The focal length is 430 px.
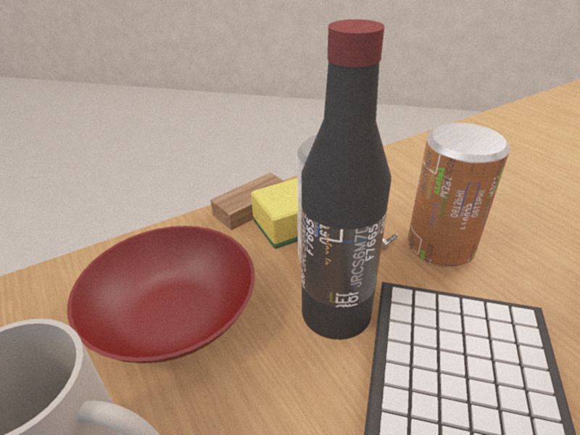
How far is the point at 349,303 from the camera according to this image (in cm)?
31.8

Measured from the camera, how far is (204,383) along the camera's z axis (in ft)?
1.036

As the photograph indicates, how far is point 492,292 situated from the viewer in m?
0.381

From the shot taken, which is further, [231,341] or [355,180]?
[231,341]

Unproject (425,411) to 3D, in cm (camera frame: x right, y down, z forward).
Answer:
(8.9, 12.7, 27.8)

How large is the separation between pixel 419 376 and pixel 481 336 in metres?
0.065

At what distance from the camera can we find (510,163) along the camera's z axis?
1.831 ft

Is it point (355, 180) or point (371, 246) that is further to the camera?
point (371, 246)

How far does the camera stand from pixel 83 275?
354 millimetres

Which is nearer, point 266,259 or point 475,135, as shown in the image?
point 475,135

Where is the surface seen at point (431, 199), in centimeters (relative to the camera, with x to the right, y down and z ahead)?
(12.4, -1.6, 37.1)

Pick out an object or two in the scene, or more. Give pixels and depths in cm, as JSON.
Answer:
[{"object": "bowl", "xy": [161, 294], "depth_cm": 38.2}, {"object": "bottle", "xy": [345, 188], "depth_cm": 25.8}, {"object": "can", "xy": [455, 192], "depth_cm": 35.3}]

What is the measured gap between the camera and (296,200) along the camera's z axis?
0.432 meters

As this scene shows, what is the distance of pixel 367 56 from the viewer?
224 mm

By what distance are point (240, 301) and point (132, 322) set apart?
3.71 inches

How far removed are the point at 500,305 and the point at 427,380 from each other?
101 millimetres

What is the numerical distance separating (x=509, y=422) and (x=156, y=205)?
1767 millimetres

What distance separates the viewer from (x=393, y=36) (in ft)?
8.047
